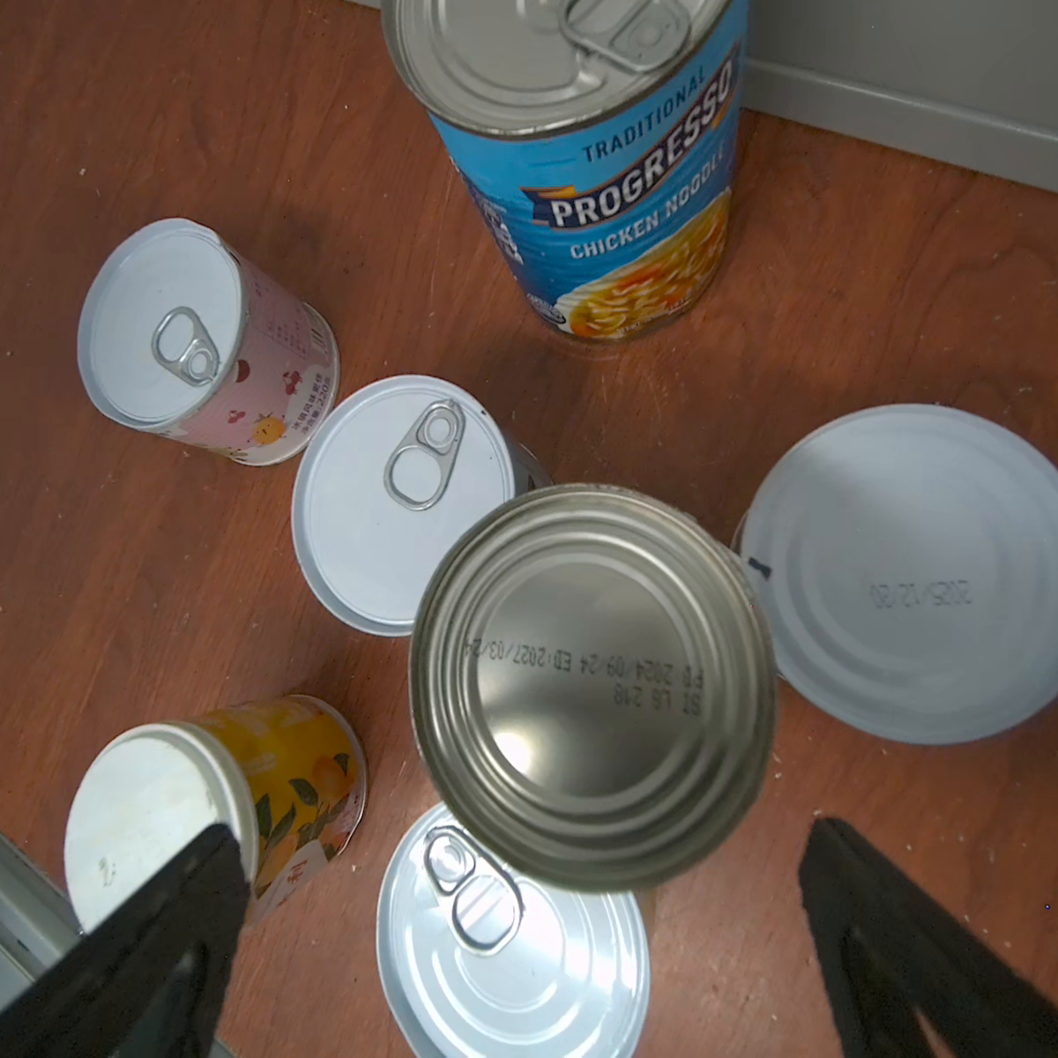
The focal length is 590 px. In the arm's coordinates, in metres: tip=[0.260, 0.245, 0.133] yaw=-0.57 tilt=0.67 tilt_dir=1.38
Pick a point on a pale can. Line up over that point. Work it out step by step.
Pale can: pixel (928, 570)
Going straight down, the gripper lands at: (542, 815)
Error right in the image ~ 0.083 m
Error up in the image ~ 0.044 m
Image right, in the arm's axes = (cos(yaw), sin(yaw)) = (cos(-0.57), sin(-0.57)) = (0.842, -0.540)
Image up, in the arm's axes = (-sin(yaw), cos(yaw)) = (0.540, 0.842)
Move = error right * image right + error up * image up = 0.083 * (0.842, -0.540) + 0.044 * (0.540, 0.842) = (0.094, -0.008) m
New position = tip + move = (0.260, 0.245) + (0.094, -0.008) = (0.354, 0.237) m
Length of the move = sqrt(0.094**2 + (-0.008)**2) = 0.094 m
Lined up before the move (within 0.02 m)? 0.094 >= 0.02, so no
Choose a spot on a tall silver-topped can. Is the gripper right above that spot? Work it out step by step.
Tall silver-topped can: pixel (593, 685)
Going straight down, the gripper lands at: (542, 815)
Error right in the image ~ 0.009 m
Error up in the image ~ 0.023 m
Image right, in the arm's axes = (cos(yaw), sin(yaw)) = (cos(-0.57), sin(-0.57)) = (0.842, -0.540)
Image up, in the arm's axes = (-sin(yaw), cos(yaw)) = (0.540, 0.842)
Move = error right * image right + error up * image up = 0.009 * (0.842, -0.540) + 0.023 * (0.540, 0.842) = (0.020, 0.015) m
New position = tip + move = (0.260, 0.245) + (0.020, 0.015) = (0.280, 0.260) m
Length of the move = sqrt(0.020**2 + 0.015**2) = 0.025 m
Lined up (within 0.02 m)? 0.025 >= 0.02, so no
